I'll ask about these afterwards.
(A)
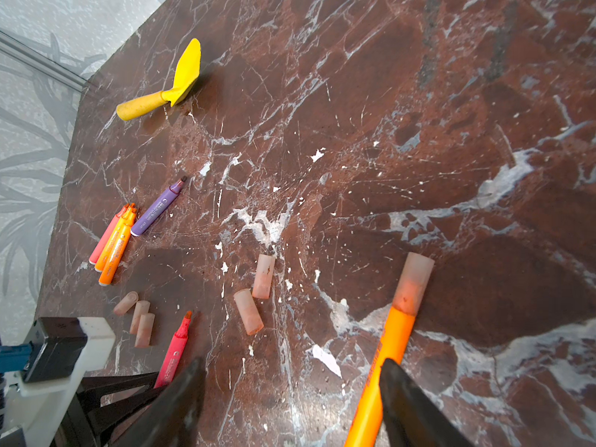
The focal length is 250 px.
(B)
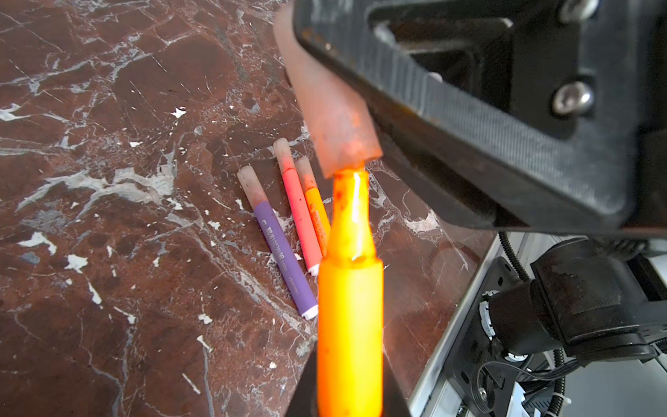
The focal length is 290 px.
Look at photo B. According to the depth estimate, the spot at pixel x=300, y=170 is 29.3 centimeters from the camera.
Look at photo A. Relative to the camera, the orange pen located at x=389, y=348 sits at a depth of 15.8 centimeters.
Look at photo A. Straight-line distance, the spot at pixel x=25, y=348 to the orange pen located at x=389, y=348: 24.0 centimeters.
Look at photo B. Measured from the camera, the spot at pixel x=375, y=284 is 6.2 centimeters away.
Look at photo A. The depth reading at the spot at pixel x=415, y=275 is 15.9 centimeters.
